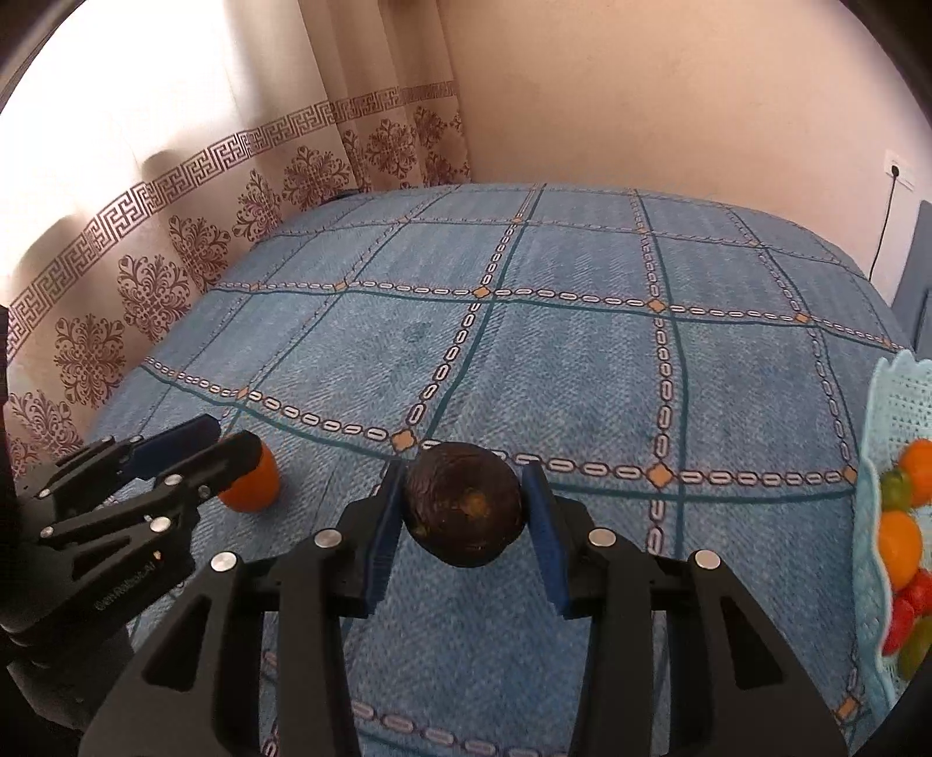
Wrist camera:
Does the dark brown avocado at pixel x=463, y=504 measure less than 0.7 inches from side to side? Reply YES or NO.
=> NO
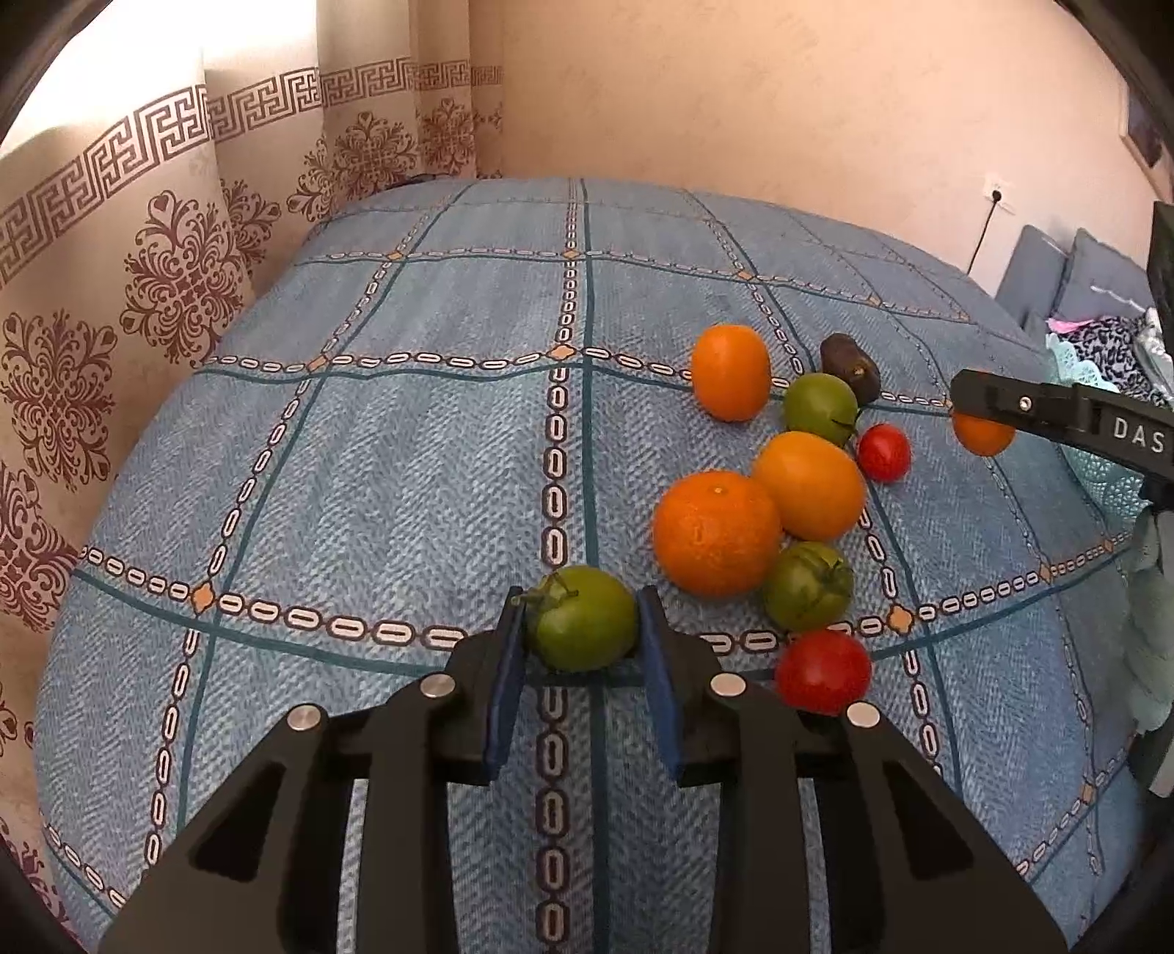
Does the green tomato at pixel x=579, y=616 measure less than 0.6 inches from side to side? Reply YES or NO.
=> NO
